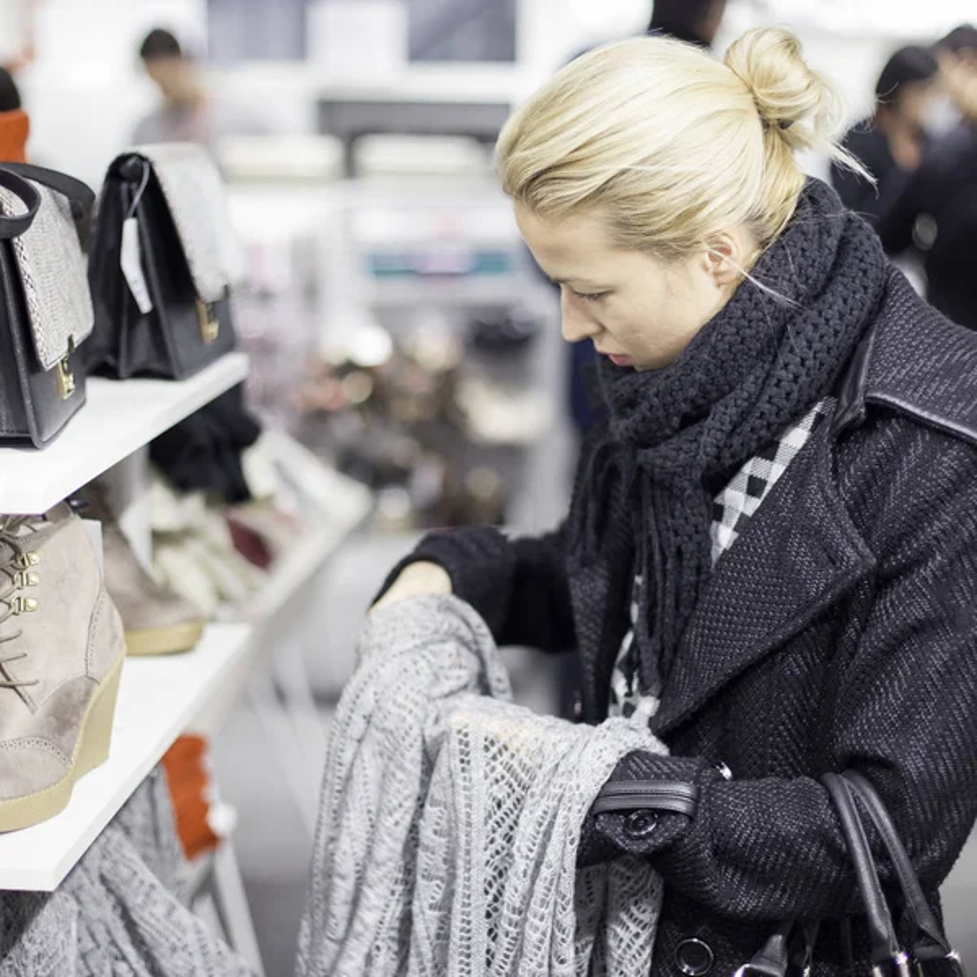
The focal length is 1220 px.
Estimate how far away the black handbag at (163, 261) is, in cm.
144.4
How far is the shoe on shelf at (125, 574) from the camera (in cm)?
143.0
